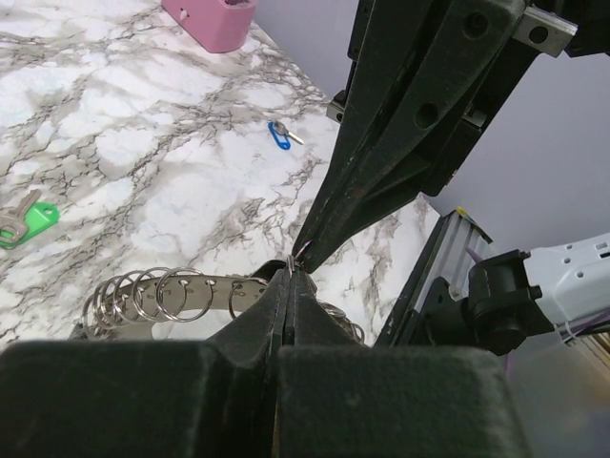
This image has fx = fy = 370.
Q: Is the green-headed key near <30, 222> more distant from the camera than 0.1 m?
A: Yes
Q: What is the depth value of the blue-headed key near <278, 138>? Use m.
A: I'd estimate 0.516 m.
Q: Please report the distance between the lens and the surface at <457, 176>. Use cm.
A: 66.7 cm from the camera.
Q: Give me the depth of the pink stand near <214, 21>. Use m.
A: It's about 0.507 m away.
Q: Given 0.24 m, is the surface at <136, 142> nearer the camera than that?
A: No
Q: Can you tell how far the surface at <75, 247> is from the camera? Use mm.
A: 297 mm, roughly.
